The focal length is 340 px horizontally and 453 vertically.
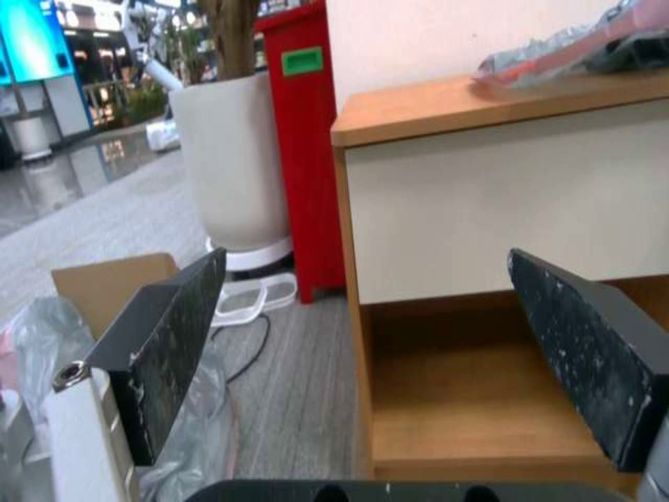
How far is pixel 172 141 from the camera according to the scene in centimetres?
398.9

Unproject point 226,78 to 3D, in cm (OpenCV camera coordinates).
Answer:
(-32.8, -39.4, 103.3)

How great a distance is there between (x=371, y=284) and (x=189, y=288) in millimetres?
321

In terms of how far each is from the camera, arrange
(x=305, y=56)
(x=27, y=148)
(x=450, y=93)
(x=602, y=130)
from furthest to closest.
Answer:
1. (x=27, y=148)
2. (x=305, y=56)
3. (x=450, y=93)
4. (x=602, y=130)

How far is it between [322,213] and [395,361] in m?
0.384

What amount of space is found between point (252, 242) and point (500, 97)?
2.801 ft

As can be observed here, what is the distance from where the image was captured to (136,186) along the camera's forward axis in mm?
2664

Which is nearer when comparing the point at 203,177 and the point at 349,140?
the point at 349,140

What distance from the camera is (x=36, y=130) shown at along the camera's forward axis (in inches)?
172.73

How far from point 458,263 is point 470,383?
271 mm

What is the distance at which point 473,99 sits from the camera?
360mm

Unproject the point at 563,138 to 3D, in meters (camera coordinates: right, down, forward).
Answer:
(0.225, -0.083, 0.333)

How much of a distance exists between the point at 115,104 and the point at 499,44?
6.304 m

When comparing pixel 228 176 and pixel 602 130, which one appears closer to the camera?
pixel 602 130

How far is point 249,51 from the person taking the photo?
1032 mm

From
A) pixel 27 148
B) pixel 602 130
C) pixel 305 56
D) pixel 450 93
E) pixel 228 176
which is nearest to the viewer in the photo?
pixel 602 130

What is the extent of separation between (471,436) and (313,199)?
56.8 centimetres

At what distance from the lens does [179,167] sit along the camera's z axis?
296.0 cm

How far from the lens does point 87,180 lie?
124.10 inches

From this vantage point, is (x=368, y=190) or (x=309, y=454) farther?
(x=309, y=454)

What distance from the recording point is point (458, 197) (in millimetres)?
363

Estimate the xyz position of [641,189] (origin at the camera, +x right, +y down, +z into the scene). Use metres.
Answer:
(0.311, -0.047, 0.343)

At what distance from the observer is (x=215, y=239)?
108.9 cm
